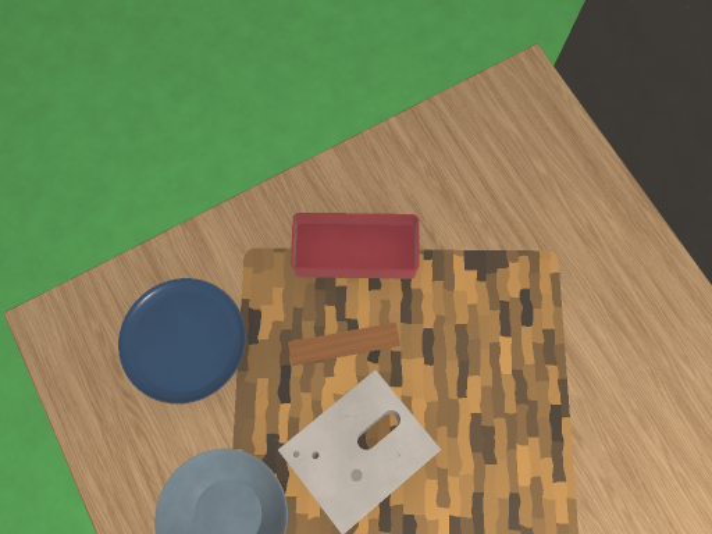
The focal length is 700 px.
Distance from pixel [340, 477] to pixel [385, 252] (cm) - 28.1 cm
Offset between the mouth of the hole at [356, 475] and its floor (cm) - 1.5 cm
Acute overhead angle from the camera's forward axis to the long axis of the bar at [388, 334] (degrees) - 80°
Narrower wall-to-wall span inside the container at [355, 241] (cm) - 6.7 cm
